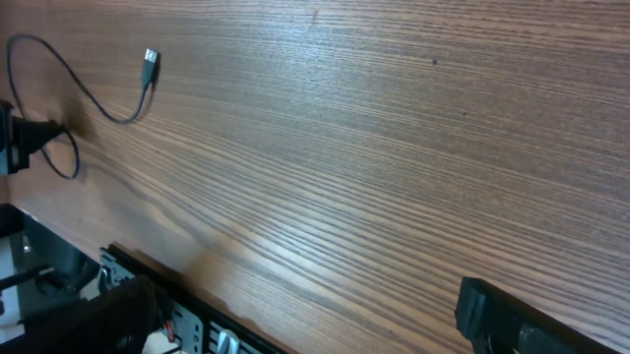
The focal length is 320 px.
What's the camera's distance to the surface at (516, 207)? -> Approximately 229 millimetres
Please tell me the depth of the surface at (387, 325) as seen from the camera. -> Approximately 300 millimetres
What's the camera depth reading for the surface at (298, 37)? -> Approximately 287 millimetres
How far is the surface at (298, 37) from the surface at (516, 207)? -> Approximately 225 millimetres
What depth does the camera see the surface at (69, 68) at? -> Approximately 484 millimetres
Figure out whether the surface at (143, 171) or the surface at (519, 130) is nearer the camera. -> The surface at (519, 130)
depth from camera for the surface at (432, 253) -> Approximately 266 millimetres
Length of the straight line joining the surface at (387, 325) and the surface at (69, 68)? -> Approximately 569 millimetres
